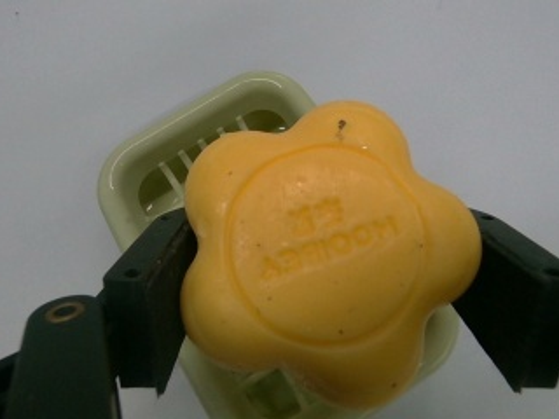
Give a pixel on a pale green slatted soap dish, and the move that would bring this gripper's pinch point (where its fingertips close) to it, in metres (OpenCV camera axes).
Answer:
(173, 164), offset (-0.052, -0.025, 0.036)

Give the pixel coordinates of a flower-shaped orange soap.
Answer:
[331, 254]

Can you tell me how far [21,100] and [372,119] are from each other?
180 millimetres

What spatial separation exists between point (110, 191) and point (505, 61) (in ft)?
0.59

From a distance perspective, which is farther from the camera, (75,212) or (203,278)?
(75,212)

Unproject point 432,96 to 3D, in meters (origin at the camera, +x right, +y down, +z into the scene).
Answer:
(0.070, -0.052, 0.173)

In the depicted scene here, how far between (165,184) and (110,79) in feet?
0.23

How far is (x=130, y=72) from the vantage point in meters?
0.18

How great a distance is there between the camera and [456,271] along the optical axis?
73mm

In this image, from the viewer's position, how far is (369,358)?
2.68 inches

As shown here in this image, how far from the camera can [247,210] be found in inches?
2.75

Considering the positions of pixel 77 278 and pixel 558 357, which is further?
pixel 77 278

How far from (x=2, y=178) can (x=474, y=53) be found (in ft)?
0.74

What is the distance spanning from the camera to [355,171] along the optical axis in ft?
0.23

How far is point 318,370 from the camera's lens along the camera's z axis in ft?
0.22

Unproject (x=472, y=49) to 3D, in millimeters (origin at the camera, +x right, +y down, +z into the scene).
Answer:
(91, -76, 178)

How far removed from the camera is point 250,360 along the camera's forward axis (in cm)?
6.8

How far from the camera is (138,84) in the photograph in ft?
0.59

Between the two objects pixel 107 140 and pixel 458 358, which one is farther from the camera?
pixel 107 140
